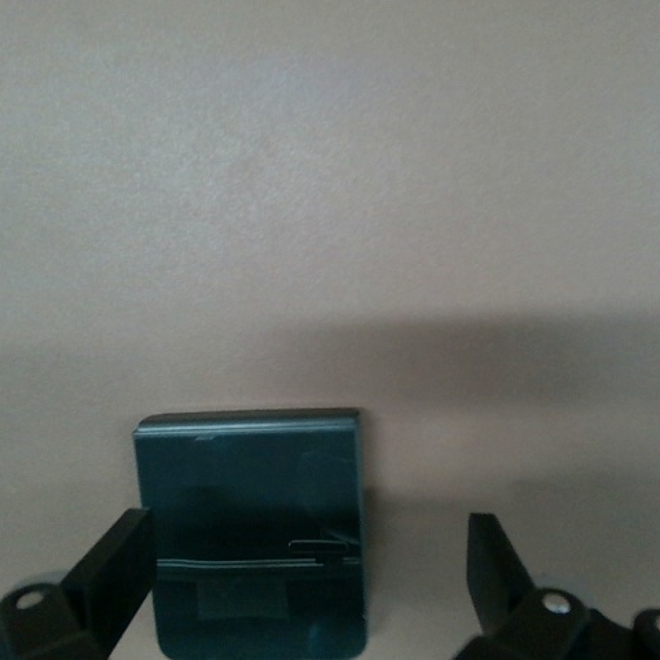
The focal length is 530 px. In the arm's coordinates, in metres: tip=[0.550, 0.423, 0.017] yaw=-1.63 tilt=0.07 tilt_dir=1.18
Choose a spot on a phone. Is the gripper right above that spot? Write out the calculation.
Phone: at (259, 523)
Going straight down, the gripper lands at: (316, 524)
Error right in the picture ≈ -0.018 m
Error up in the picture ≈ 0.000 m
Picture right, in the arm's axes = (cos(yaw), sin(yaw)) = (cos(-1.63), sin(-1.63)) = (-0.059, -0.998)
Picture up, in the arm's axes = (-sin(yaw), cos(yaw)) = (0.998, -0.059)
Move = error right · picture right + error up · picture up = -0.018 · (-0.059, -0.998) + 0.000 · (0.998, -0.059) = (0.001, 0.018) m
New position = tip + move = (0.550, 0.423) + (0.001, 0.018) = (0.551, 0.441) m
Distance to move = √(0.001² + 0.018²) = 0.018 m
Lined up (within 0.02 m)? 0.018 < 0.02, so yes
